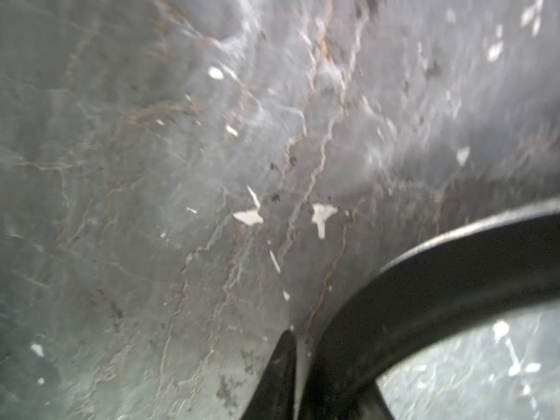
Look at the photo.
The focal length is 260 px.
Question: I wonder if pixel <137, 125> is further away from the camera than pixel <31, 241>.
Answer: no

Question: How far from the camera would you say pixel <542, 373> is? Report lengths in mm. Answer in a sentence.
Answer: Pixel <542, 373> sits about 82 millimeters away.

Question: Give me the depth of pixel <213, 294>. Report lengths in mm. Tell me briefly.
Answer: About 99 millimeters from the camera.

